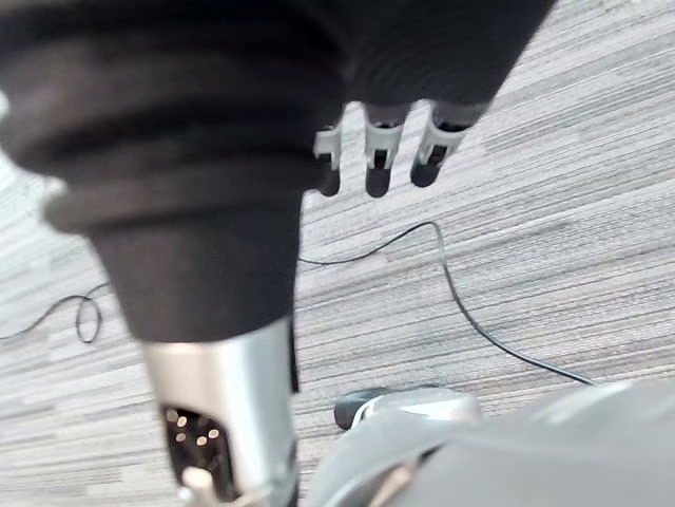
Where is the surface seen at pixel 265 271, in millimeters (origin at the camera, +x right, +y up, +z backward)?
(-13, -1, -63)

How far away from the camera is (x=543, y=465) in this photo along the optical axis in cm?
16.6

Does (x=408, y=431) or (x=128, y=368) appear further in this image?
(x=128, y=368)

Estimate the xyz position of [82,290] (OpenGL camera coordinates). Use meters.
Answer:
(-0.686, -0.070, -0.878)

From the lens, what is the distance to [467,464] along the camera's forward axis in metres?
0.180

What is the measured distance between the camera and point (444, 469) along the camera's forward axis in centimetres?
18.2

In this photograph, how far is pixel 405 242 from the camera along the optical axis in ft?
1.992

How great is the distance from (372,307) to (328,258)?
13.8cm

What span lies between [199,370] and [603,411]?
9.42 inches

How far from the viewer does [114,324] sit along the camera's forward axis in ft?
2.716

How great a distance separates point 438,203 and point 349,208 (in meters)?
0.174

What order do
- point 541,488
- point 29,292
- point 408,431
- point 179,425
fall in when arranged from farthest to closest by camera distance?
point 29,292
point 408,431
point 541,488
point 179,425

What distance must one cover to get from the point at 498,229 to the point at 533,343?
0.195m

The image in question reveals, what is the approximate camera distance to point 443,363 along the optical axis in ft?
1.816

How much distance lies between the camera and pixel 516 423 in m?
0.212

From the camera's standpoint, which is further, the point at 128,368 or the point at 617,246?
the point at 128,368

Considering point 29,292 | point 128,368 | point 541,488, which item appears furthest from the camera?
point 29,292

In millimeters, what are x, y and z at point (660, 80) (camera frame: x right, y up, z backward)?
(530, 296, -488)

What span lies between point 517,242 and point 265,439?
566 millimetres

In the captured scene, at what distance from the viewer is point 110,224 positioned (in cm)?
5.3

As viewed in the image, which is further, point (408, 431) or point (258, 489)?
point (408, 431)

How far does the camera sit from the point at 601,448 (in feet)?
0.546

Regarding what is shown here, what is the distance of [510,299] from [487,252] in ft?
0.282
